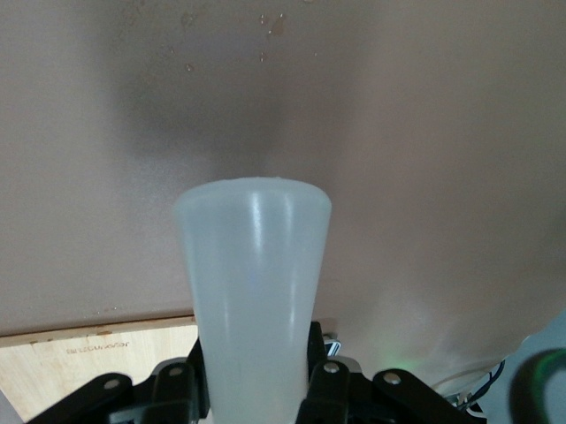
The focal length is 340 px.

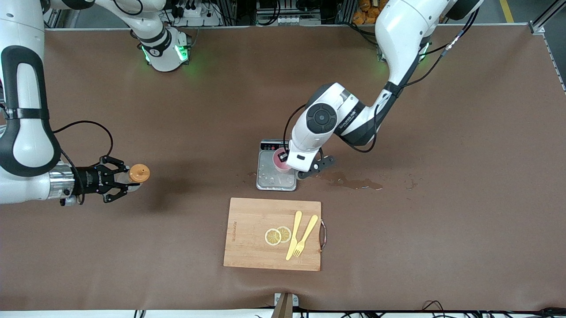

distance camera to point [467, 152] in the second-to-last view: 390 mm
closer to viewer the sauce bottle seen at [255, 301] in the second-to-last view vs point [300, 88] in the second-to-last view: the sauce bottle seen at [255, 301] in the second-to-last view
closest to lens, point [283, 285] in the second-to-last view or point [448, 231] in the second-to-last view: point [283, 285] in the second-to-last view
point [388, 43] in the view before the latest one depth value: 284 mm
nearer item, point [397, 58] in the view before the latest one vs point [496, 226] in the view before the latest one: point [397, 58] in the view before the latest one
